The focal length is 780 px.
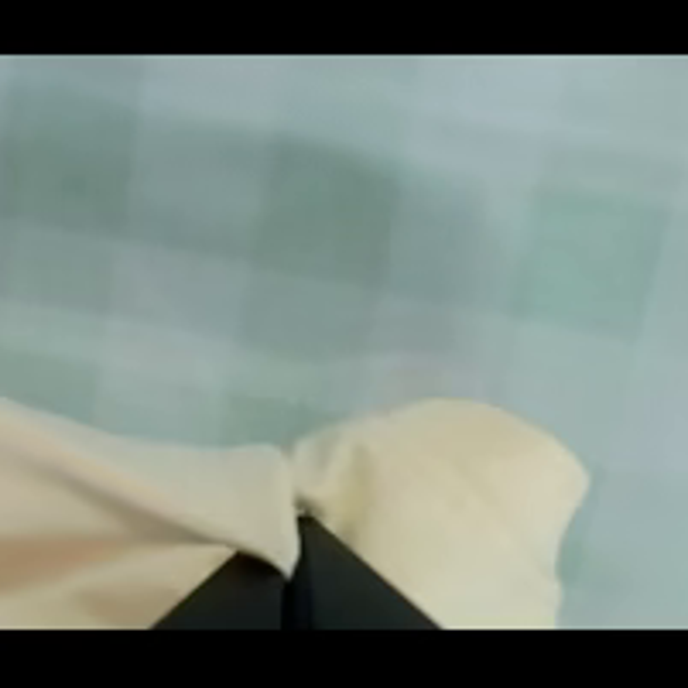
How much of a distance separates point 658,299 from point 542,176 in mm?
52

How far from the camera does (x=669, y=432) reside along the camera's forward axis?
0.250 m

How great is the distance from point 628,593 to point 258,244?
16.0 centimetres

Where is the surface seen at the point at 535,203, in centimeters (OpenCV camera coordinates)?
(5.7, -4.2, 24.3)

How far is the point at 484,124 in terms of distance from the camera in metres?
0.240

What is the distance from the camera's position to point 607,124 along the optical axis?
0.242 m

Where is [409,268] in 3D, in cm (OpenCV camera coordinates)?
(2.0, -2.3, 24.3)

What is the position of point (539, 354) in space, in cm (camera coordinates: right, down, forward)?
(6.0, 0.3, 24.7)

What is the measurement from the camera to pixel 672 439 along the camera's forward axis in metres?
0.250

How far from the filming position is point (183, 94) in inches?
9.23

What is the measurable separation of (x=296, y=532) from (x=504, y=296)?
4.14 inches

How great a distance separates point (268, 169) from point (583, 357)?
0.112m

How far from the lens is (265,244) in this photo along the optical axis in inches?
9.46

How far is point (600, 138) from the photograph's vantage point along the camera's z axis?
0.794ft

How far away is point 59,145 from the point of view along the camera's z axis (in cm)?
23.4

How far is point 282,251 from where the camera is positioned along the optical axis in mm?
241

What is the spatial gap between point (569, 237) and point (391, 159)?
5.9 centimetres
